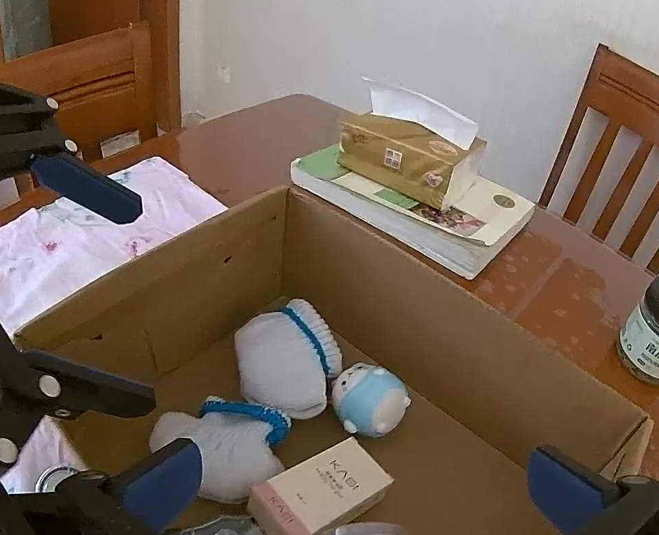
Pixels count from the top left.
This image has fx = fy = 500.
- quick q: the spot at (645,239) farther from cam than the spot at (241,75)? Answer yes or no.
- No.
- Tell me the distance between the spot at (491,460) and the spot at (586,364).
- 15.2 centimeters.
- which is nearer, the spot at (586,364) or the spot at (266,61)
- The spot at (586,364).
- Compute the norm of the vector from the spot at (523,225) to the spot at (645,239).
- 71.9 centimeters.
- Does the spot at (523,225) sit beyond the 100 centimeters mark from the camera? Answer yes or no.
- No.
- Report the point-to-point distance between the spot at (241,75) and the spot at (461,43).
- 95.9 centimeters.
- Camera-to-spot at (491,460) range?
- 31.9 centimeters.
